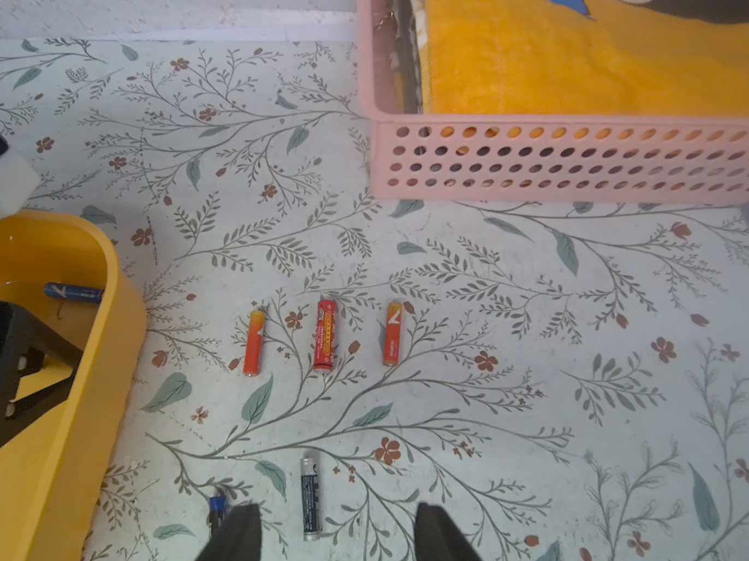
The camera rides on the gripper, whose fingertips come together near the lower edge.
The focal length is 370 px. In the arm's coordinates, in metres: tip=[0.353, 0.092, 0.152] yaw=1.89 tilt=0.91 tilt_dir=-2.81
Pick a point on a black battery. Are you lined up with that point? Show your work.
Black battery: pixel (311, 499)
Going straight down, the gripper lands at: (342, 516)
Offset right in the image ≈ -0.017 m
Offset up in the image ≈ 0.009 m
Image right, in the arm's axes = (cos(yaw), sin(yaw)) = (cos(1.89), sin(1.89)) = (-0.314, 0.949)
Image up, in the arm's axes = (-sin(yaw), cos(yaw)) = (-0.949, -0.314)
Move = offset right · image right + offset up · image up = -0.017 · (-0.314, 0.949) + 0.009 · (-0.949, -0.314) = (-0.003, -0.019) m
Goal = tip + move = (0.353, 0.092) + (-0.003, -0.019) = (0.350, 0.073) m
Distance to move = √((-0.003)² + (-0.019)²) = 0.019 m
Lined up (within 0.02 m)? 0.019 < 0.02, so yes
